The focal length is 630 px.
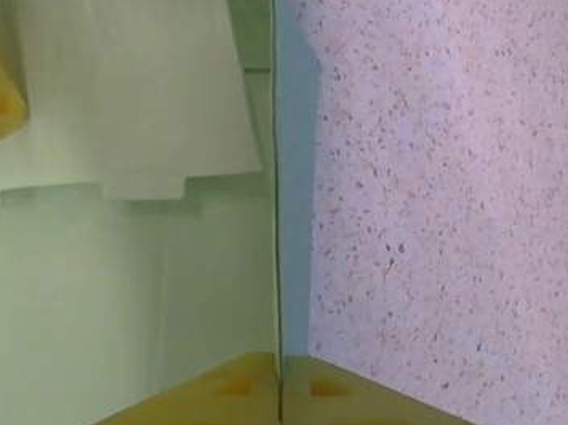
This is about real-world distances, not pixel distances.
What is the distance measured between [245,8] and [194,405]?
2.57 inches

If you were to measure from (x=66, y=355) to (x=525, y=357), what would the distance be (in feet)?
0.906

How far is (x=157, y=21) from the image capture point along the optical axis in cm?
10.3

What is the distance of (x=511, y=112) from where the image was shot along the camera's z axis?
351 millimetres

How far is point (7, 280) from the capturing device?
0.515ft

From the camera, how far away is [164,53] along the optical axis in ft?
0.346

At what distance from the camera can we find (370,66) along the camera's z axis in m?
0.275

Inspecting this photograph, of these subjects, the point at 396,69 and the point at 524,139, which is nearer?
the point at 396,69

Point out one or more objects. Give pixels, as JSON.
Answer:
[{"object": "adjoining upright wall", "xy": [276, 181]}]

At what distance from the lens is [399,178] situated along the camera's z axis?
28.7 centimetres

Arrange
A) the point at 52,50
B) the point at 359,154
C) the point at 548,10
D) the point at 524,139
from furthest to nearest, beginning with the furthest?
the point at 548,10, the point at 524,139, the point at 359,154, the point at 52,50

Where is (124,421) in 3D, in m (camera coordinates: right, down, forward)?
(-0.018, 0.024, 0.073)

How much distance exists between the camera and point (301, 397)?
0.079 meters

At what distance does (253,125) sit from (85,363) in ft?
0.256

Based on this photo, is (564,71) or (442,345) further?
(564,71)

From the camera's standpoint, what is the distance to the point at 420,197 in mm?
296

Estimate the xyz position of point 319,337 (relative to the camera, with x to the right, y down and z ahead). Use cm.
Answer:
(1.4, 4.9, 25.3)
